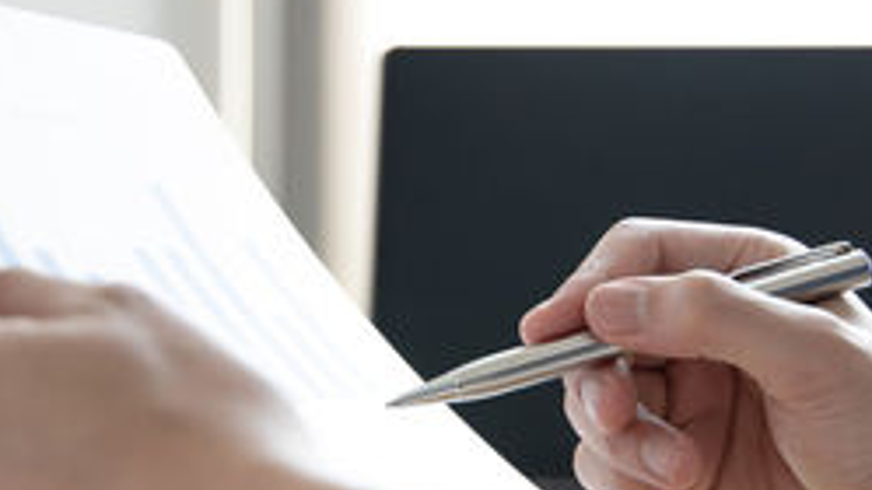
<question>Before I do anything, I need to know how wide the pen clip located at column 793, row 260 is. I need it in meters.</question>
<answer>0.004 m</answer>
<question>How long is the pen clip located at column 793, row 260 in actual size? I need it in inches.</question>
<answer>1.5 in</answer>
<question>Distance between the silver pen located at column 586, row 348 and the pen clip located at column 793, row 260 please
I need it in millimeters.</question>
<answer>74 mm</answer>
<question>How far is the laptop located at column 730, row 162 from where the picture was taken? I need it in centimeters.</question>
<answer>105.0 cm</answer>
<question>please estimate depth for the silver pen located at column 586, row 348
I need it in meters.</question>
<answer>0.756 m</answer>
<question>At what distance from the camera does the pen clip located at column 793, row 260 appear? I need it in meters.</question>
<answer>0.787 m</answer>
